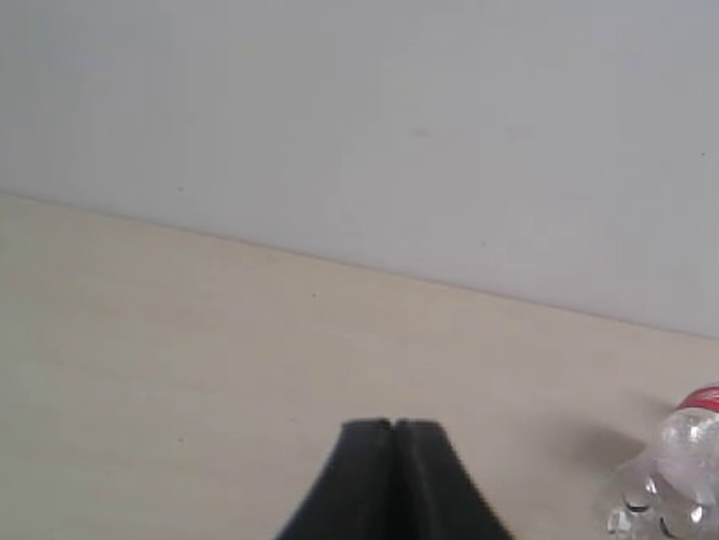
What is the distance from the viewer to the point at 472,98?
65.8 cm

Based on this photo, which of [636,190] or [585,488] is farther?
[636,190]

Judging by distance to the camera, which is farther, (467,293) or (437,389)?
(467,293)

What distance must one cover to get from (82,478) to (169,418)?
0.07m

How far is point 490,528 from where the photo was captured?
0.09 meters

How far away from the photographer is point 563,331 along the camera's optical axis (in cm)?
70.8

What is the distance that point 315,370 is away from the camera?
56.0cm

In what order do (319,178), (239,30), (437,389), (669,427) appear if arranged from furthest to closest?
(319,178)
(239,30)
(437,389)
(669,427)

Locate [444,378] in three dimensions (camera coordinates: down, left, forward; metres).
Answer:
(0.075, -0.059, 0.590)

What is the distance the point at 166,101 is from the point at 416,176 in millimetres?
202

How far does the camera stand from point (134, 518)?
0.41 m

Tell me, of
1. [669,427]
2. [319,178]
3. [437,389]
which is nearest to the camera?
[669,427]

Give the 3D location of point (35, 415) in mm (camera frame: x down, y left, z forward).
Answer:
(75, 167, 455)

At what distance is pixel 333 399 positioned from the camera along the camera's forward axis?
0.54 metres

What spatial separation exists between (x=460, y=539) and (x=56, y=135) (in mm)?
637

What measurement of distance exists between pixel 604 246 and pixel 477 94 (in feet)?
0.59

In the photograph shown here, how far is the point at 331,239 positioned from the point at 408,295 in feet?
0.26

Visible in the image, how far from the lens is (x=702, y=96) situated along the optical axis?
0.66 meters

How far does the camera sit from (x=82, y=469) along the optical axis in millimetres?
428

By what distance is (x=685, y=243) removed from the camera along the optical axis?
0.73 m

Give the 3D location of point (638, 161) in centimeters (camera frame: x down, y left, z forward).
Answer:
(-8.9, -22.7, 69.0)

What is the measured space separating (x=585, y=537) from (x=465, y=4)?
1.235ft

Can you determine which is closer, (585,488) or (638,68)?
(585,488)
